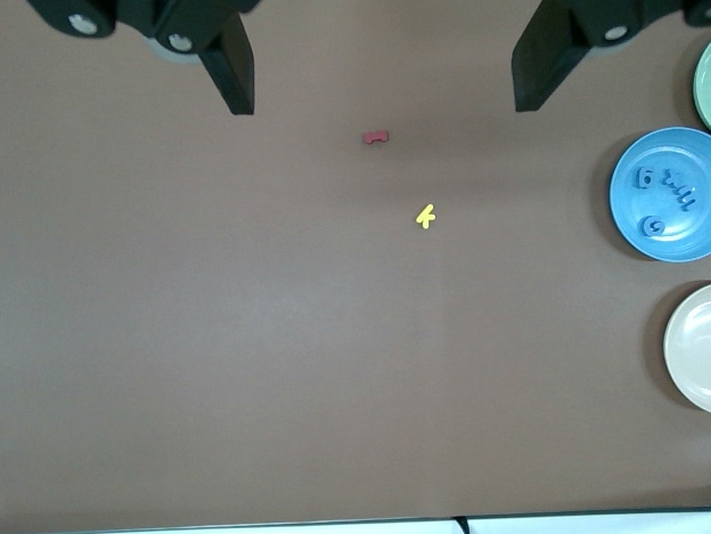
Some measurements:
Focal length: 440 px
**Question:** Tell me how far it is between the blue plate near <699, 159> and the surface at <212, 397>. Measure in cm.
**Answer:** 81.4

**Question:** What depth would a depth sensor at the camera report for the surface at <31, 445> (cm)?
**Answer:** 65.7

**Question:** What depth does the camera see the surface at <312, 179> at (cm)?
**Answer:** 66.2

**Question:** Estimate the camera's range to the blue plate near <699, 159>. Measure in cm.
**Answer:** 65.6

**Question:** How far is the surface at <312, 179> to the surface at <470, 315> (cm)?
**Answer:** 31.2

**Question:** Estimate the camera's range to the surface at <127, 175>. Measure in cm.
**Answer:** 66.1

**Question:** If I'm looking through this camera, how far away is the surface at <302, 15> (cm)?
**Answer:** 66.4

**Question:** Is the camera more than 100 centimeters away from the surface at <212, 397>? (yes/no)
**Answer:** no

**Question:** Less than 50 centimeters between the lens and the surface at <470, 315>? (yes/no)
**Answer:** no

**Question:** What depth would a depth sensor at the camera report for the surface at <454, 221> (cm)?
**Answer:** 66.4

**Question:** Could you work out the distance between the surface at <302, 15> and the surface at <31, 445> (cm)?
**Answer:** 76.7

